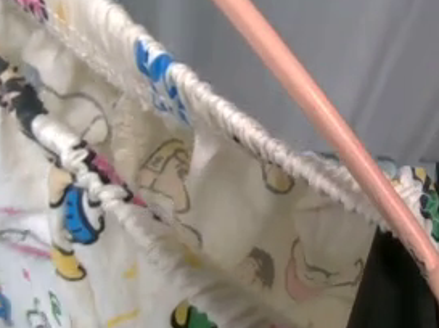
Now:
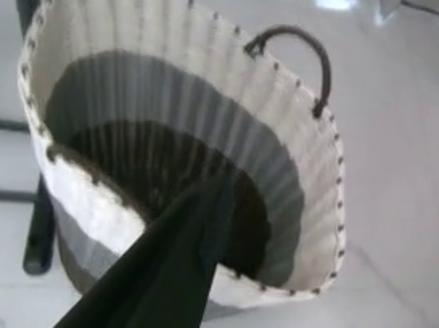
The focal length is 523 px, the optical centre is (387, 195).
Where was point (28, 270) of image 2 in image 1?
out of view
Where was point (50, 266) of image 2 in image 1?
out of view
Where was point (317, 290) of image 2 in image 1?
out of view
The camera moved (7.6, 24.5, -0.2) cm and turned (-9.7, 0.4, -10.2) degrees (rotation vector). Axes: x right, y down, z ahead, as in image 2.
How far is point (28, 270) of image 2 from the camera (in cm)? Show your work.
In image 1: out of view, so can't triangulate
Depth ≈ 89.3 cm
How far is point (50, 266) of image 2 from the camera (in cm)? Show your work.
In image 1: out of view, so can't triangulate
Depth ≈ 91.6 cm
